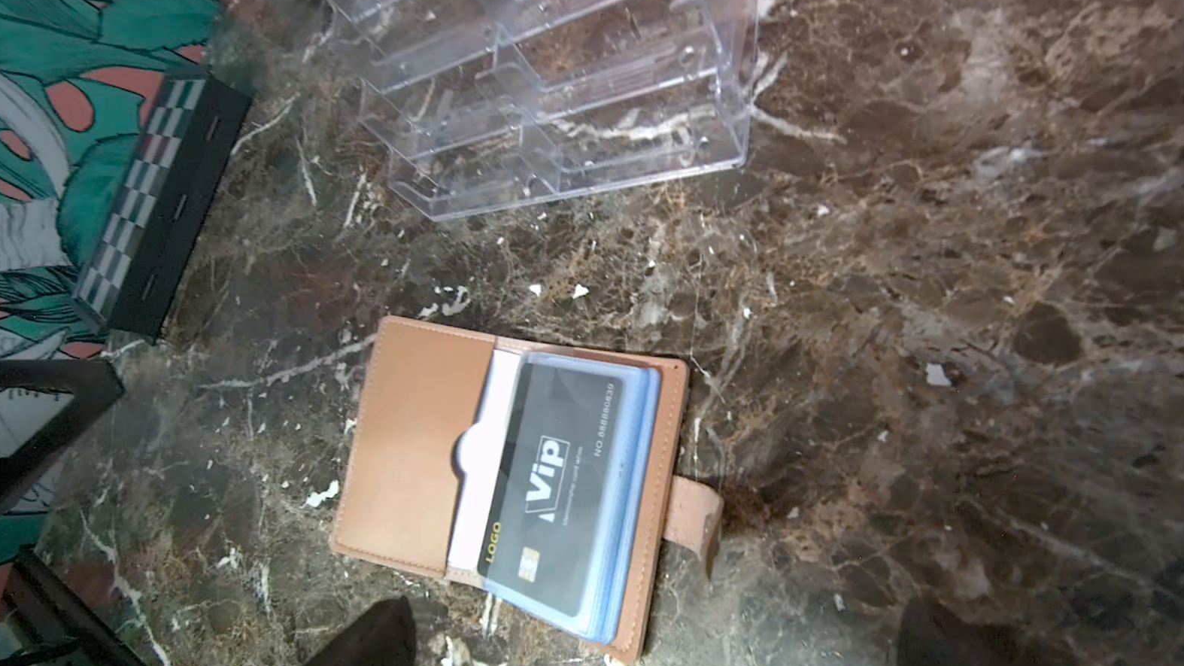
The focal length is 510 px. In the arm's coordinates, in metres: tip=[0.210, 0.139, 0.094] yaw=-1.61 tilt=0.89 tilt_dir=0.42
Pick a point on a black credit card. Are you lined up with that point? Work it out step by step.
Black credit card: at (561, 488)
Where the gripper would land if lowered straight down: (780, 573)
Offset right in the image ≈ -0.086 m
Offset up in the image ≈ 0.026 m
Image right, in the arm's axes = (cos(yaw), sin(yaw)) = (cos(-1.61), sin(-1.61)) = (-0.039, -0.999)
Image up, in the arm's axes = (-sin(yaw), cos(yaw)) = (0.999, -0.039)
Move = offset right × image right + offset up × image up = -0.086 × (-0.039, -0.999) + 0.026 × (0.999, -0.039) = (0.029, 0.085) m
Target = tip + move = (0.210, 0.139) + (0.029, 0.085) = (0.239, 0.224) m
Distance to move = √(0.029² + 0.085²) = 0.090 m
Lined up (within 0.02 m)? 0.090 ≥ 0.02, so no
